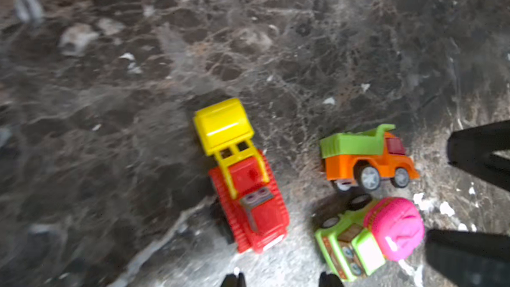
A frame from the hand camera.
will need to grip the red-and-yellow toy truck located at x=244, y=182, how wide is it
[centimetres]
~2.8 cm
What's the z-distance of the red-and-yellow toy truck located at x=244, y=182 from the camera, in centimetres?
~13.5 cm
